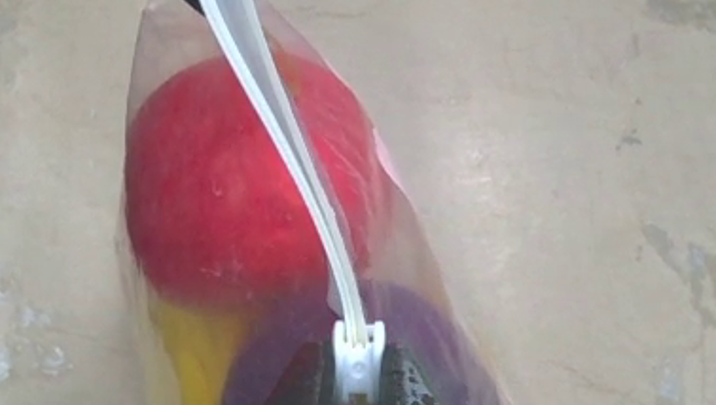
Depth estimate for the fake food seen at (222,182), please.
Answer:
It's 21.0 cm away.
i need the depth for point (158,298)
Answer:
Roughly 22.1 cm.
I'd like the distance from the camera to point (703,123).
Answer:
49.6 cm, roughly.
What's the extra depth of point (578,290) beyond point (143,175)?
Answer:
The gap is 22.0 cm.
What's the distance from my viewpoint to point (444,190)?
Answer:
It's about 45.3 cm away.
does point (552,243) sit further than 100 cm away from the lens
Answer:
No.
Please report the distance between the lens and point (103,53).
Answer:
45.7 cm, roughly.
